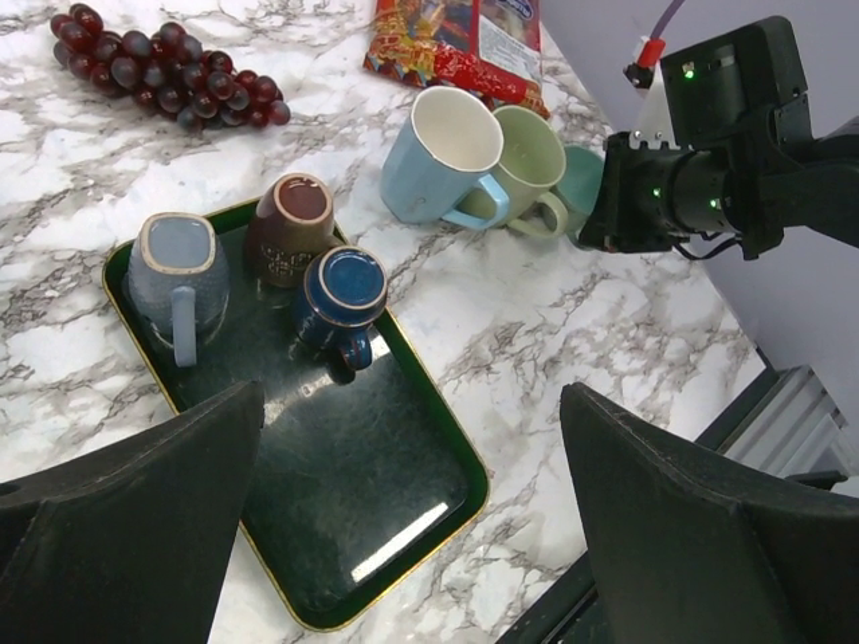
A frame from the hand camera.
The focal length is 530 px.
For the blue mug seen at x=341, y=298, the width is 63 millimeters.
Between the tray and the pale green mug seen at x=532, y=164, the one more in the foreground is the tray.
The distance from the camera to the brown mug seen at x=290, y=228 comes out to 370 millimeters.
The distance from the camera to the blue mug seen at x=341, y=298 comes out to 368 millimeters.
